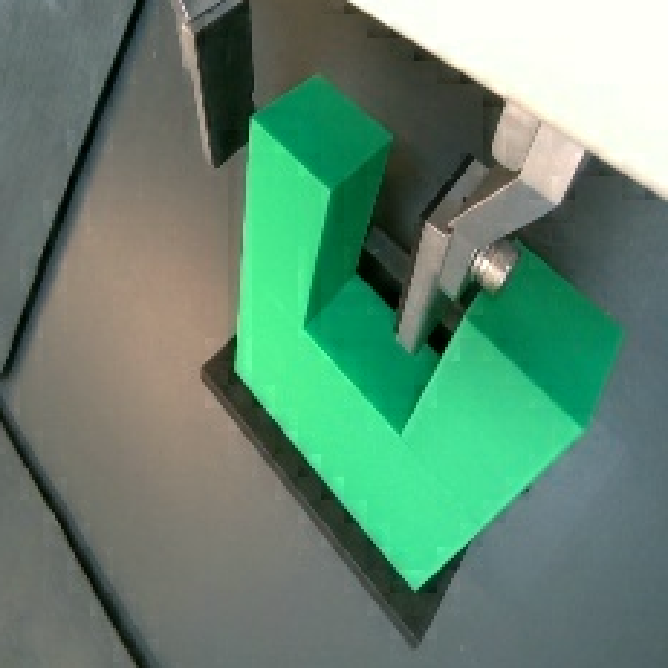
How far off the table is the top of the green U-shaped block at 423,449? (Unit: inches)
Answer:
3.7 in
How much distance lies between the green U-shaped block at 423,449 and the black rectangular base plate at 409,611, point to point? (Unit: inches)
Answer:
2.5 in
